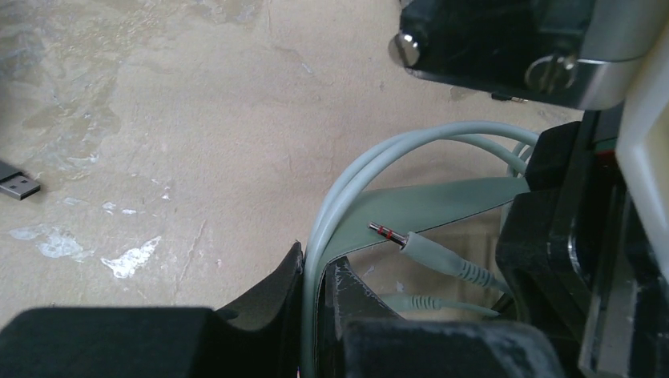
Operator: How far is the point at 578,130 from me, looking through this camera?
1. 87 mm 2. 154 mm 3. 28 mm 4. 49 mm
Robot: 1
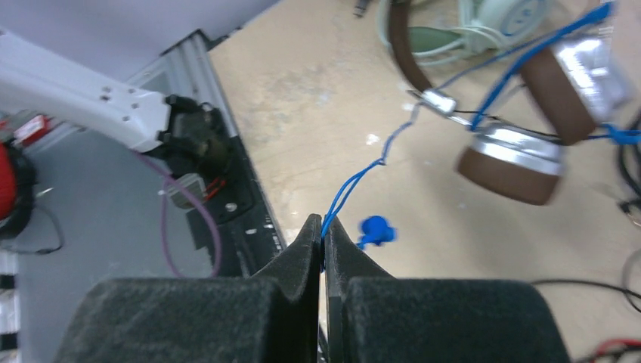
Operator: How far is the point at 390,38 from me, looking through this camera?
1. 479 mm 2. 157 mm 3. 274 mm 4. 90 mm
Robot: 3
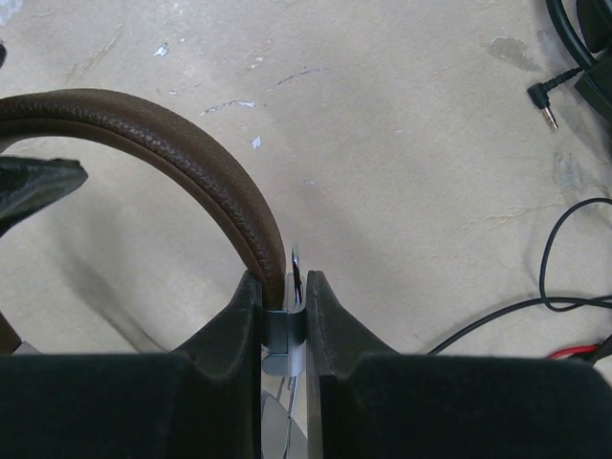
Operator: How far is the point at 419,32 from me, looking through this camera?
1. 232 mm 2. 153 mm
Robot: 1
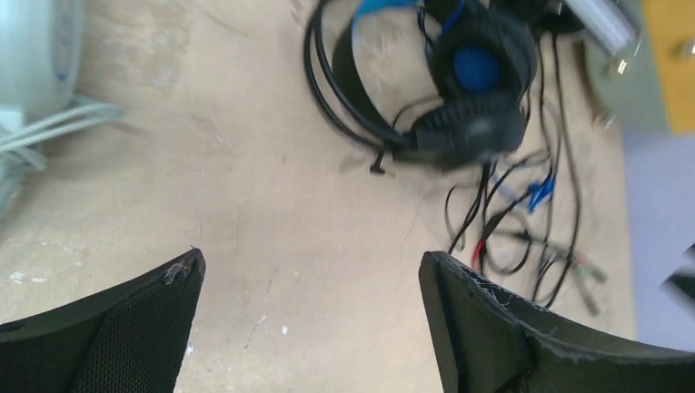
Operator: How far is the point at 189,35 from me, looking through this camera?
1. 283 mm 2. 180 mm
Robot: 1
